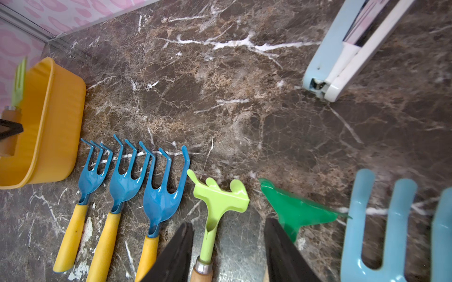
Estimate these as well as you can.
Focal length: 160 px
How far do the fingertips need to slide left or right to match up with the light blue stapler near (341,61)? Report lengths in inches. Number only. Use signs: + is right.
4.0
vertical offset of the light blue stapler near (341,61) from the tool axis in the gripper's frame? Report lengths in inches. Number only. Positive means down.
-3.3
Along the gripper's forward direction, how far do the fingertips have left to the light blue stapler near (341,61)? Report lengths in inches. Number only.
3.9
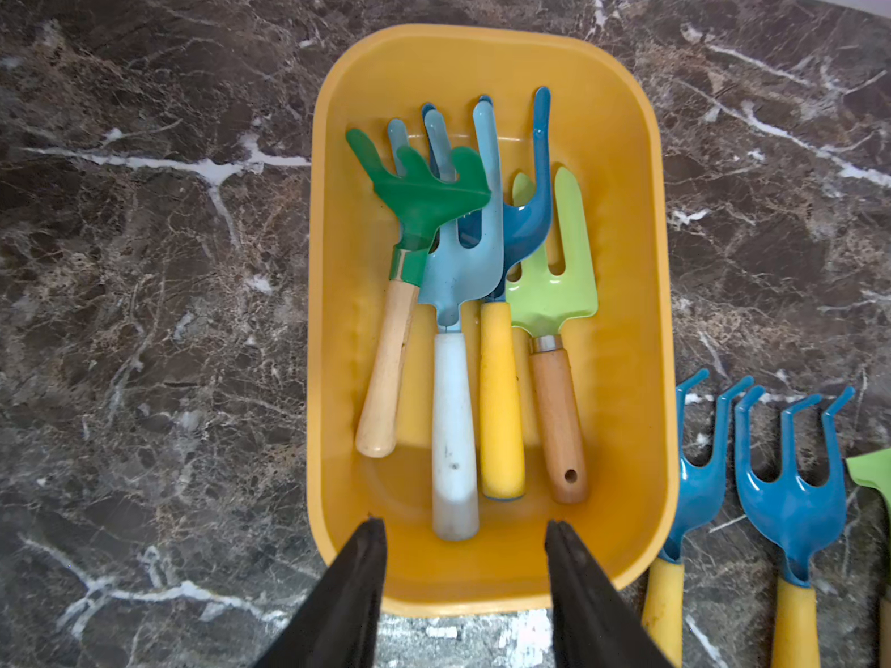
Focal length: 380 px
How far do the fingertips need to slide left or right to match up with the storage box near (633,370)? Report lengths in inches. Number only. Positive means right.
3.4
vertical offset of the pale blue fork near (462,252) from the tool axis in the gripper's frame? Report lengths in inches. Number only. Count down as positive.
-1.0
Along the gripper's forward direction, how far do the fingertips have left to the storage box near (633,370)? Report lengths in inches. Number only.
4.1
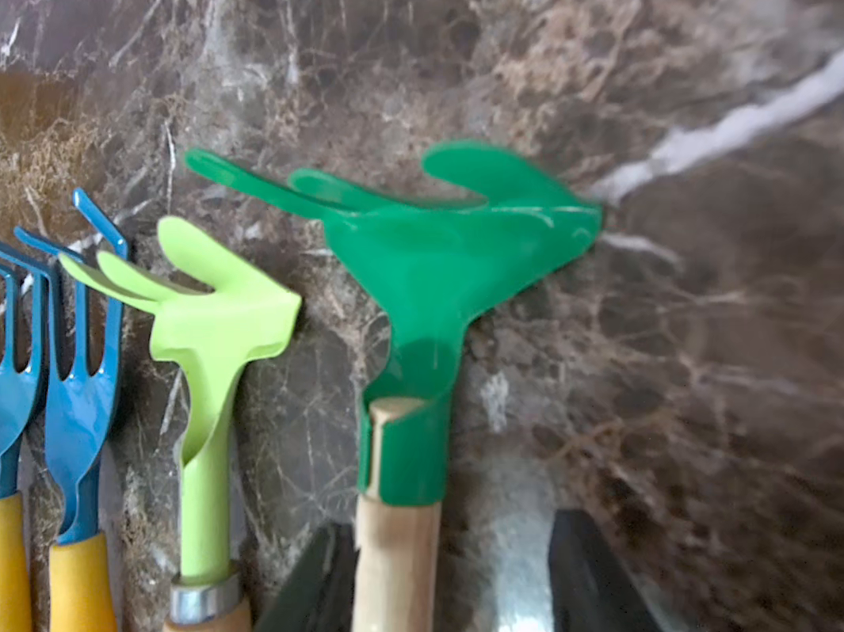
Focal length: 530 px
vertical offset of the dark-green rake near (441,266) from the tool axis in the gripper's frame? Report lengths in inches. Number only. Count down as positive.
-1.4
Along the gripper's forward direction, how far do the fingertips have left to the dark-green rake near (441,266)? Report lengths in inches. Number only.
1.5
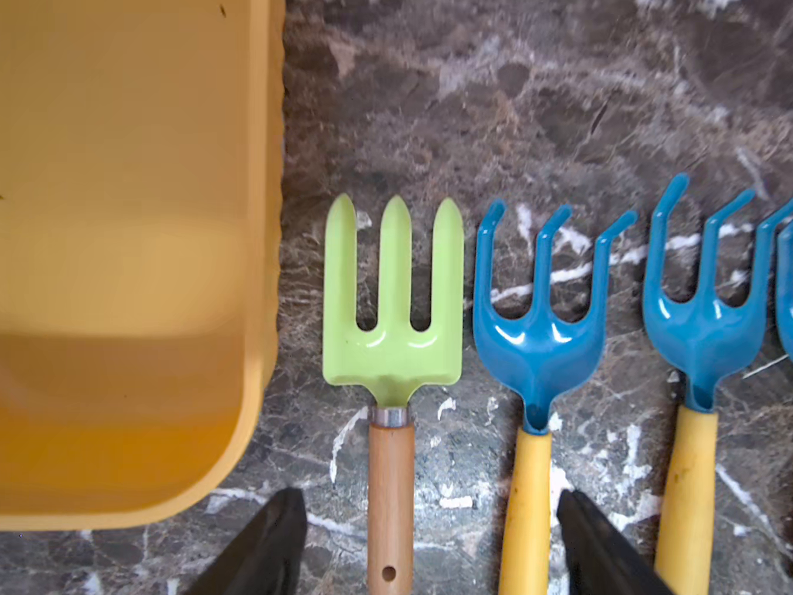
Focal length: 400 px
Along the gripper's forward direction, how far do the fingertips have left to the wooden handle near (391,501)? Report lengths in inches. Number only.
2.3
